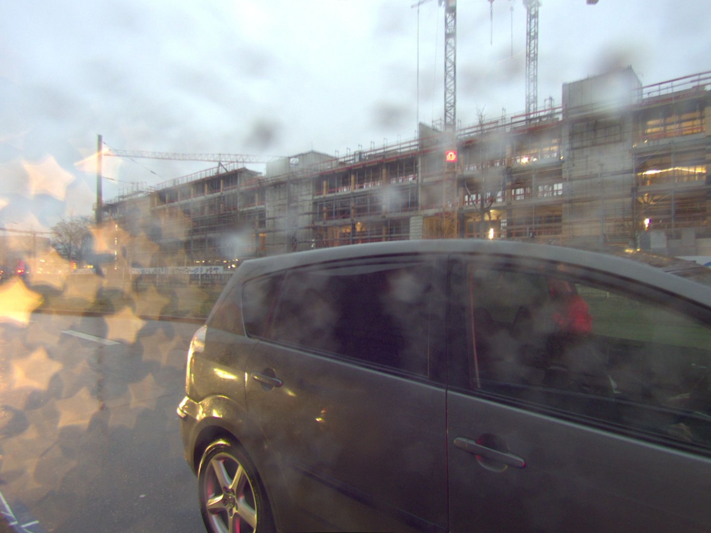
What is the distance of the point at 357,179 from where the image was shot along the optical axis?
60.3 m

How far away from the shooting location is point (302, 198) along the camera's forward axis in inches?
2640

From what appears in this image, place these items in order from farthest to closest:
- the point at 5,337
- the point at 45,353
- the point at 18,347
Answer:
the point at 5,337 > the point at 18,347 > the point at 45,353

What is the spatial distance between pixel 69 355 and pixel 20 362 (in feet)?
2.66

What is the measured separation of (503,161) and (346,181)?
5821cm

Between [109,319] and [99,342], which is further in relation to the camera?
[109,319]

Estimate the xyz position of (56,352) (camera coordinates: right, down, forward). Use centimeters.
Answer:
(-542, 152, 794)

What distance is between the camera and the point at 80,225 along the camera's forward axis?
2994cm

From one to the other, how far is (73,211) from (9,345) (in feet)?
81.9

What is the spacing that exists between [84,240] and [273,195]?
1690 inches

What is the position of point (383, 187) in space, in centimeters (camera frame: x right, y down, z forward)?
(360, -990, 5695)

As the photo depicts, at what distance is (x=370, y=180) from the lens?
5851cm

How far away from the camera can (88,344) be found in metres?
8.90

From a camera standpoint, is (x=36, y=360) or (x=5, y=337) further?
(x=5, y=337)

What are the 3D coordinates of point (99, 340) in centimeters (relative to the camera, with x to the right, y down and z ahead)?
(-547, 153, 937)

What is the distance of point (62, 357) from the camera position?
7.47 m

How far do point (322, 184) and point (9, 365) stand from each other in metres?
62.1

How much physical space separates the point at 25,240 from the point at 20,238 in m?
0.50

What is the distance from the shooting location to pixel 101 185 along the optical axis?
26932mm

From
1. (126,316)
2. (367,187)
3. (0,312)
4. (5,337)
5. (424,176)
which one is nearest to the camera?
(5,337)

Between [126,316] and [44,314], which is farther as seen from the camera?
[44,314]

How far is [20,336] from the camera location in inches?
392

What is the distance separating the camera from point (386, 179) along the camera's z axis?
2247 inches
